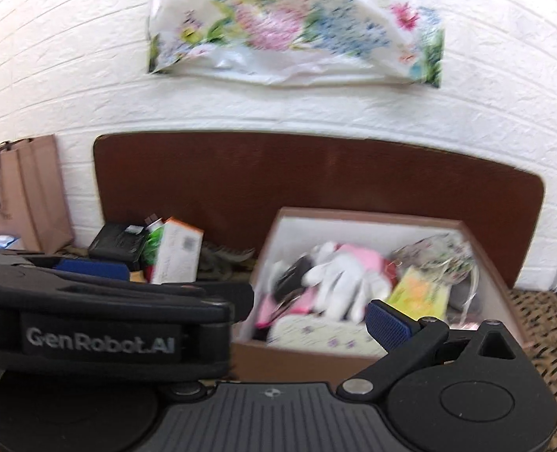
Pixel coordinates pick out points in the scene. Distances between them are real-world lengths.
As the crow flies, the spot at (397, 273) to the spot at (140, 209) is 46 cm.
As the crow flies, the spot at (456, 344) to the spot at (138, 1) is 61 cm.
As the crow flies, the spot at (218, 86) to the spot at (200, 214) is 22 cm.
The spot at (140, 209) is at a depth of 51 cm.
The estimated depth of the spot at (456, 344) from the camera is 8 cm.
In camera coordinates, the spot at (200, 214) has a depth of 50 cm.
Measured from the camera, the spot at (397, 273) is 39 cm away.
